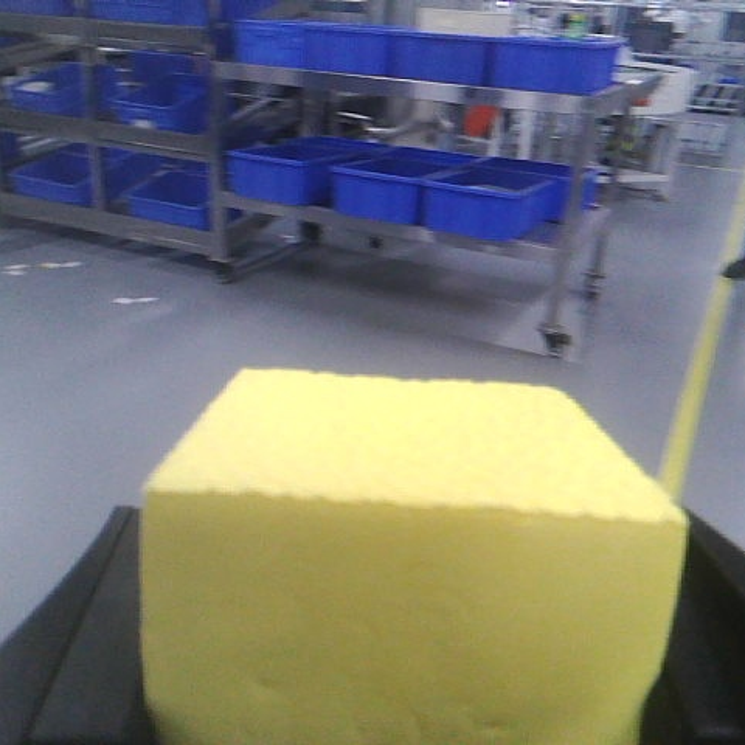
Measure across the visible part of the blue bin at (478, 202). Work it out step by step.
True size ≈ 42.3 cm
Endpoints: (425, 196), (542, 211)
Size in pixels = sqrt((542 - 425)^2 + (211 - 196)^2) = 118 px
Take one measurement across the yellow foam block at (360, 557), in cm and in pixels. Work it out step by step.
True size ≈ 5.5 cm
Endpoints: (143, 557), (680, 557)
Size in pixels = 680 - 143 = 537 px
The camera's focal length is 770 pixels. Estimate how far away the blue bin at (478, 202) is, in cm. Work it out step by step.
Depth = focal length * true size / size in pixels = 770 * 42.3 / 118 = 276.0 cm
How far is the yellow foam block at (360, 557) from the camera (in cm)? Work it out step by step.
Depth = focal length * true size / size in pixels = 770 * 5.5 / 537 = 7.9 cm
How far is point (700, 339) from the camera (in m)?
2.836
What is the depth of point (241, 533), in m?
0.076
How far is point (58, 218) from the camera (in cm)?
353.0
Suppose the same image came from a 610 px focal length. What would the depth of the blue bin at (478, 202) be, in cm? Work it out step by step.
Depth = focal length * true size / size in pixels = 610 * 42.3 / 118 = 218.7 cm
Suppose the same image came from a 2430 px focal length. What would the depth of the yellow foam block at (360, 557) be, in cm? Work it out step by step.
Depth = focal length * true size / size in pixels = 2430 * 5.5 / 537 = 24.9 cm
